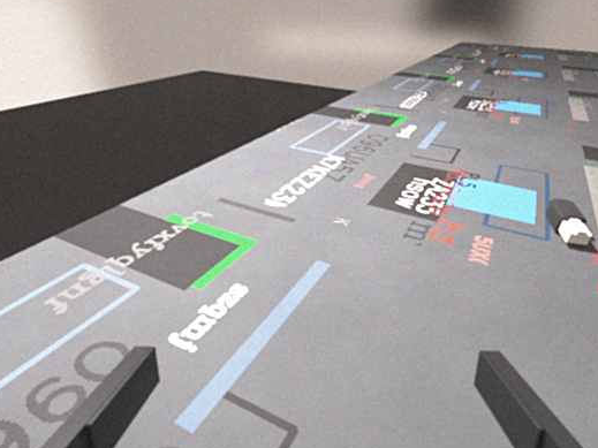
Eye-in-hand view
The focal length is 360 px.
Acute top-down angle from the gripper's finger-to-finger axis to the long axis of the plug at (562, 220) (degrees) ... 77
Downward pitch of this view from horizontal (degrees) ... 31
